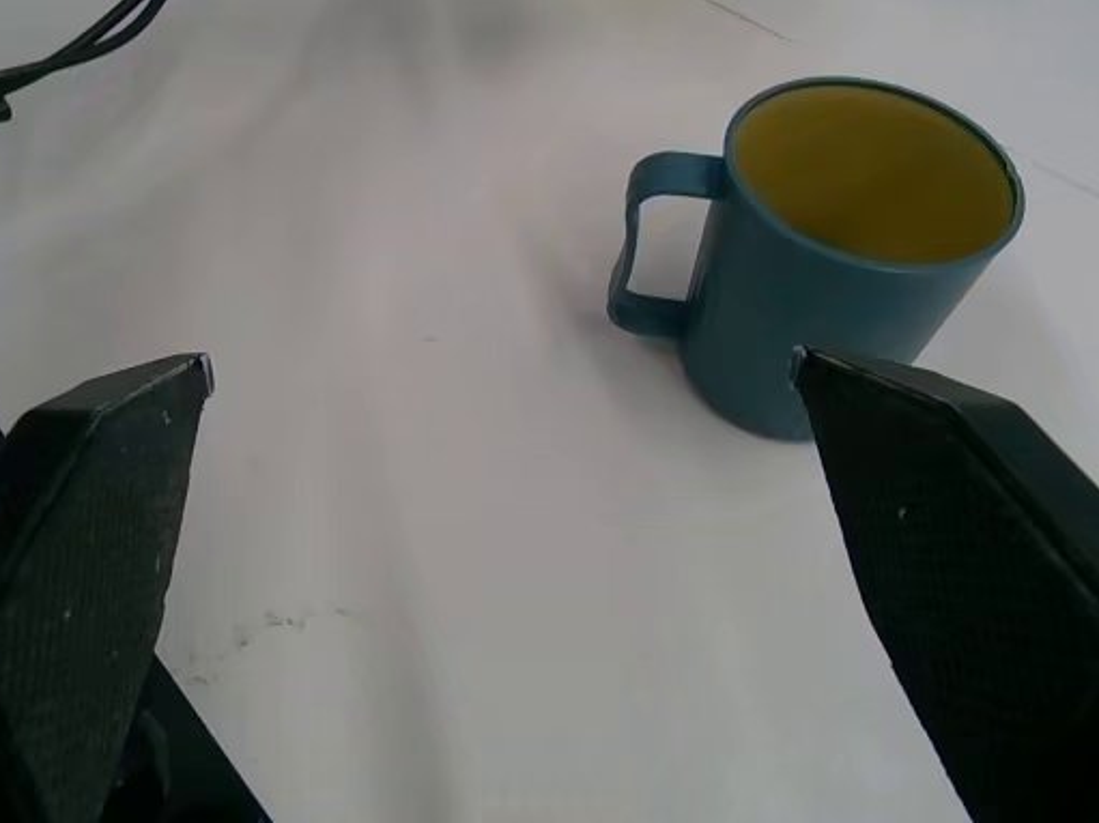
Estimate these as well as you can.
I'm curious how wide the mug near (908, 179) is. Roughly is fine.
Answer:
11 centimetres
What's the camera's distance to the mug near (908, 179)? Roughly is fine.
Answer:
26 centimetres
